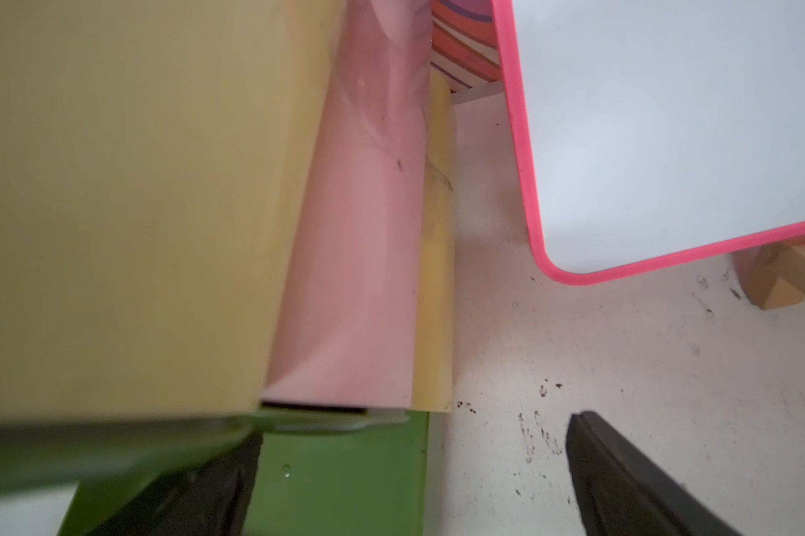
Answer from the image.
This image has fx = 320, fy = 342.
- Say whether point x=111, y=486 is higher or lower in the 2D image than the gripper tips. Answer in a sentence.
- In the 2D image, point x=111, y=486 appears lower than the gripper tips.
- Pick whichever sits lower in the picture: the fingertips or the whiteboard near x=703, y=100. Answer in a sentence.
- The fingertips are lower in the picture.
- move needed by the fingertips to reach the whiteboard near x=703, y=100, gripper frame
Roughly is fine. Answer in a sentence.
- Move 95 mm to the right, 80 mm up and 57 mm forward.
